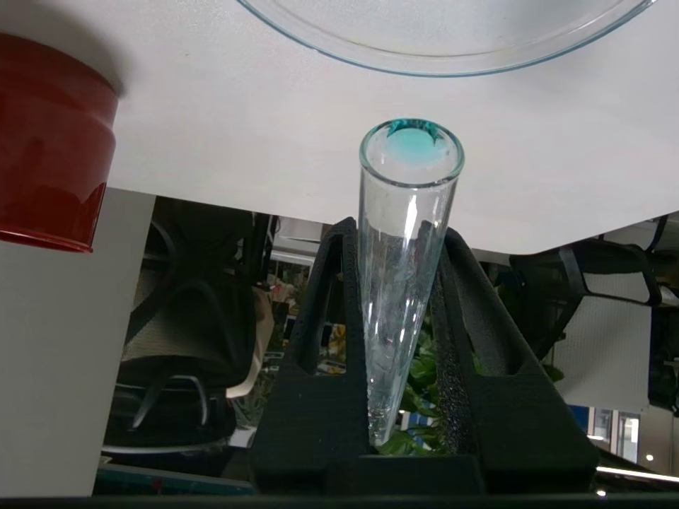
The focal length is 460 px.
From where this photo was taken, how far away is the spot at pixel column 623, row 210?
Answer: 12.0 inches
What's the camera's distance to the spot at pixel column 474, row 198?
Answer: 13.2 inches
The spot at pixel column 158, row 162: how much farther than the spot at pixel column 85, row 143?
Answer: 6.3 inches
